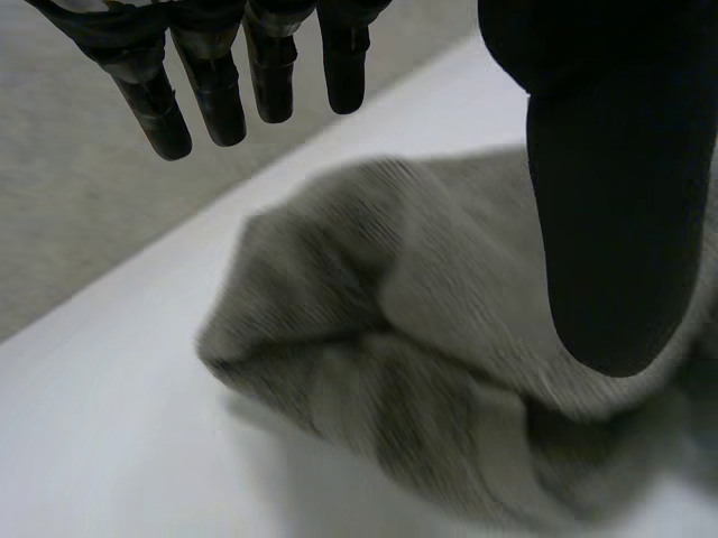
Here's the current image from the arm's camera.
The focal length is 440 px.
Estimate the distance from the camera to the spot at column 132, row 420. Measure in cm.
31.8 centimeters
Please report the distance between the lens and the spot at column 70, row 299. Measure in cm.
61.7 centimeters
Identify the one closer to the camera: the spot at column 366, row 95 or the spot at column 64, row 53.
the spot at column 64, row 53
Work out how far the spot at column 390, row 123 is from the camera's viewpoint. Measure in cm.
65.2 centimeters
What's the distance to the spot at column 134, row 219 from the camera position? Measure in cm.
64.5 centimeters
Checking: how far is the spot at column 90, row 404 from my camera right now? Measure in cm.
36.0 centimeters
